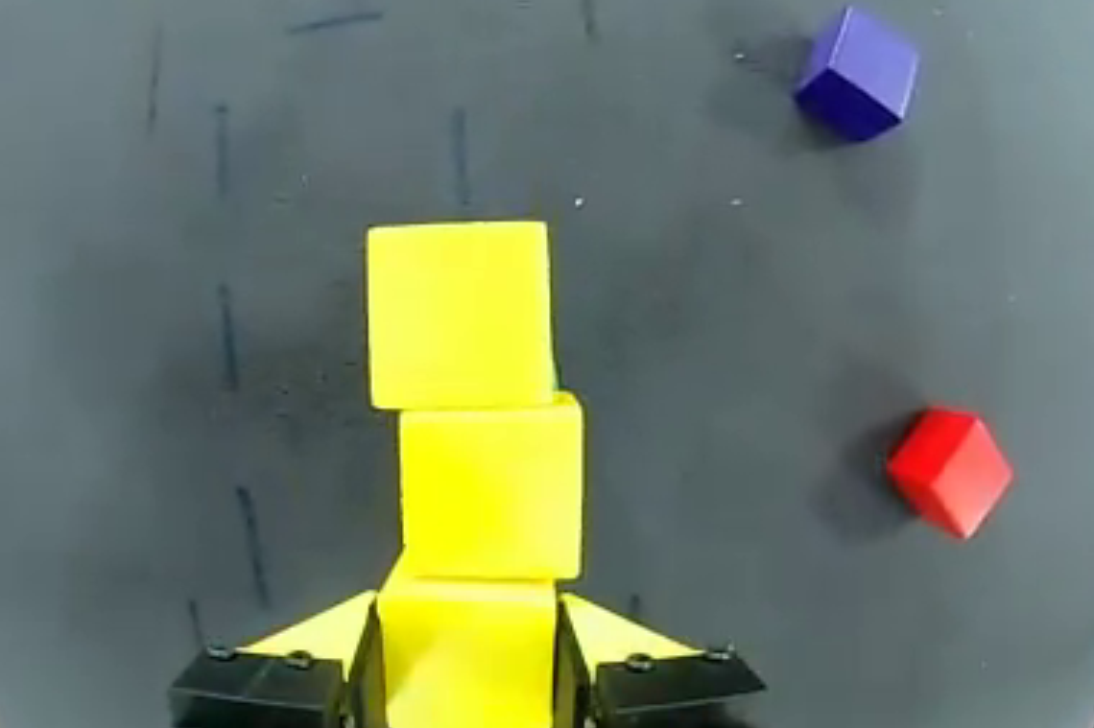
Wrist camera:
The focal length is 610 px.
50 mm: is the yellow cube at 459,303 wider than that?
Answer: No.
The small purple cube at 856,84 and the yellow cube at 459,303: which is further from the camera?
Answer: The small purple cube.
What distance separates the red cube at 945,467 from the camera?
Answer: 143 mm.
